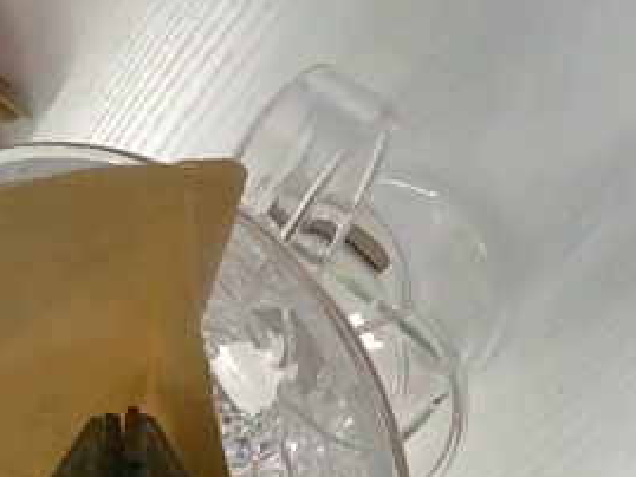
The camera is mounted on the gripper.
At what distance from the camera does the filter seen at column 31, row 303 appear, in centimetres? 14.3 cm
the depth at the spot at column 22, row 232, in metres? 0.138 m
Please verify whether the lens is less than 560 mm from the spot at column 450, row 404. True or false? true
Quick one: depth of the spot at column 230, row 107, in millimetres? 341 mm
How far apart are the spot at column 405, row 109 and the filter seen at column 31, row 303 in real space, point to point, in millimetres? 203 mm
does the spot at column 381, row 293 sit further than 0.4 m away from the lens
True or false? false
